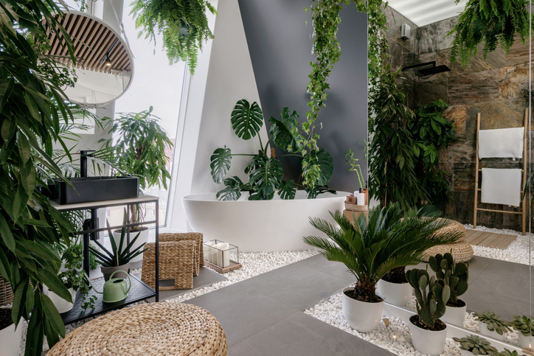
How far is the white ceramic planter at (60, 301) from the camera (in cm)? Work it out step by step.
Endpoints: (43, 292), (76, 292)
Actual size ~ 18.3 cm
Size in the image = 76 - 43 = 33 px
Focal length ~ 300 px
Depth = focal length * actual size / size in the image = 300 * 18.3 / 33 = 166.4 cm
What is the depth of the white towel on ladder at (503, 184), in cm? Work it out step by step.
Endpoints: (481, 187), (520, 187)
Actual size ~ 20.8 cm
Size in the image = 520 - 481 = 39 px
Depth = focal length * actual size / size in the image = 300 * 20.8 / 39 = 160.0 cm
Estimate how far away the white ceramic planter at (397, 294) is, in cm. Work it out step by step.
Endpoints: (376, 291), (411, 295)
Actual size ~ 23.1 cm
Size in the image = sqrt((411 - 376)**2 + (295 - 291)**2) = 35 px
Depth = focal length * actual size / size in the image = 300 * 23.1 / 35 = 198.0 cm
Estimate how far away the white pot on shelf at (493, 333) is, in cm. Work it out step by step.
Endpoints: (478, 326), (504, 340)
Actual size ~ 15.3 cm
Size in the image = sqrt((504 - 478)**2 + (340 - 326)**2) = 30 px
Depth = focal length * actual size / size in the image = 300 * 15.3 / 30 = 153.0 cm
